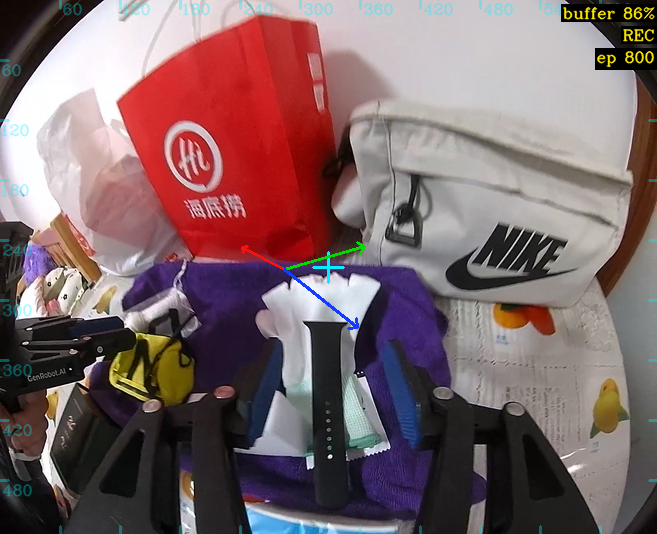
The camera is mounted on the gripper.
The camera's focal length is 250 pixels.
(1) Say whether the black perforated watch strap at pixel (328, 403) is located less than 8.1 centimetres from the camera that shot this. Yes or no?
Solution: No.
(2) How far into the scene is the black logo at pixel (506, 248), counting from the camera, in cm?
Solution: 17.6 centimetres from the camera.
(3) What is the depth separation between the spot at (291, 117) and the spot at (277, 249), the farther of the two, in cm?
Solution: Roughly 9.6 centimetres.
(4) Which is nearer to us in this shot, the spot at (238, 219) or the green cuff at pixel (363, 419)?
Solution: That's the green cuff at pixel (363, 419).
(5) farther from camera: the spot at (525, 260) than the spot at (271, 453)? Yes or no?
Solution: Yes.
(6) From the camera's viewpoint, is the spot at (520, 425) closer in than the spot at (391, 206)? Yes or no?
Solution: Yes.
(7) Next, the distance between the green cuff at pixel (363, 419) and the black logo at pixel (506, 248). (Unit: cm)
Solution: I get 17.5 centimetres.
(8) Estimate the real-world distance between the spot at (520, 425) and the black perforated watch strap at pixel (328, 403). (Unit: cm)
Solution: 12.3 centimetres or so.
